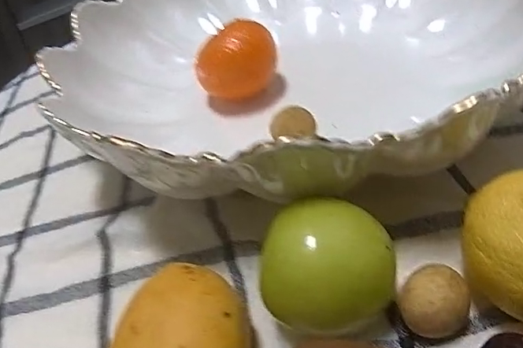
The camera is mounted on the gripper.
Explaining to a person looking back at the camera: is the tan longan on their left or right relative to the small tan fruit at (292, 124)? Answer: left
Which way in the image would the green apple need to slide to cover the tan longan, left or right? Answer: right
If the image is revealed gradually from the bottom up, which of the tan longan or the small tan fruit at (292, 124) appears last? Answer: the small tan fruit
